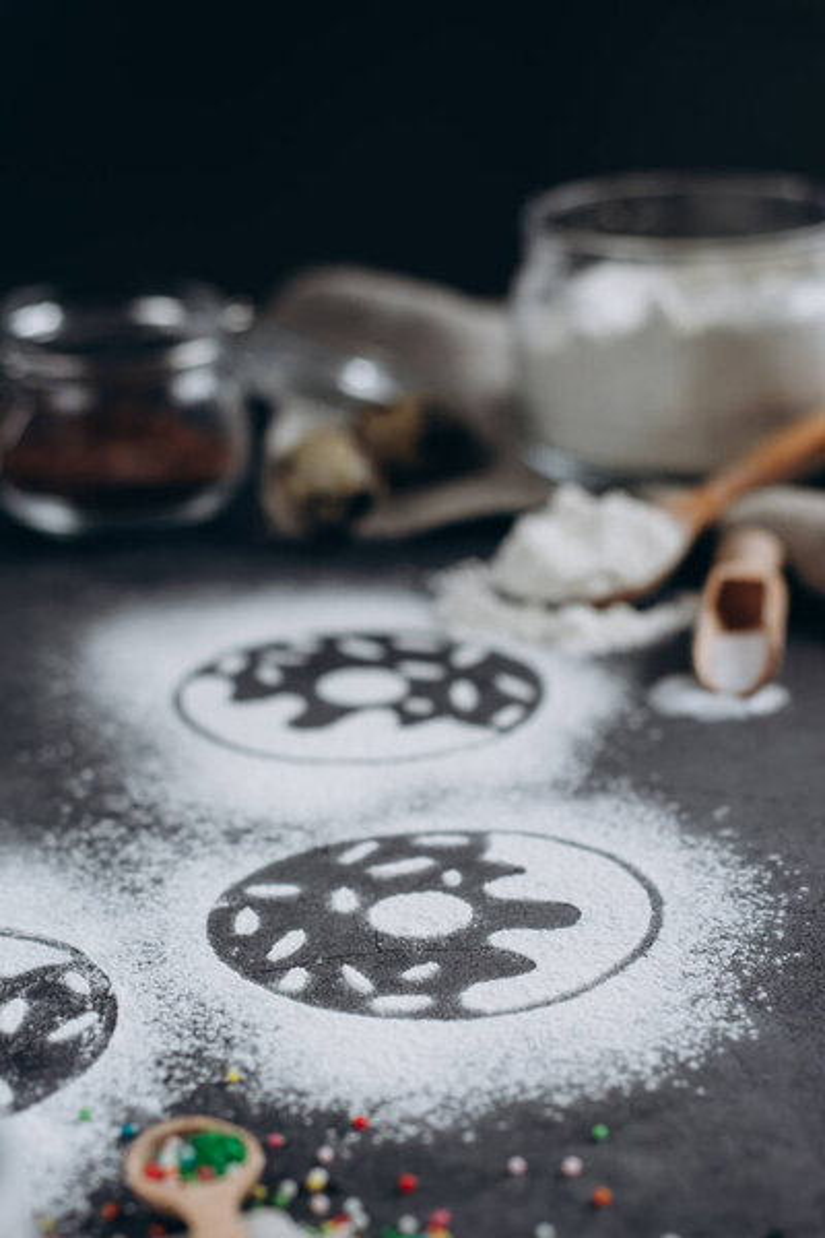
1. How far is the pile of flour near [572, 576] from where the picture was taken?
The distance between the camera and the pile of flour near [572, 576] comes out to 0.806 meters.
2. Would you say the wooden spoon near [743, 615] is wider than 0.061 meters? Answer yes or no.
no
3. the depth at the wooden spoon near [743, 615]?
In this image, the depth of the wooden spoon near [743, 615] is roughly 0.791 meters.
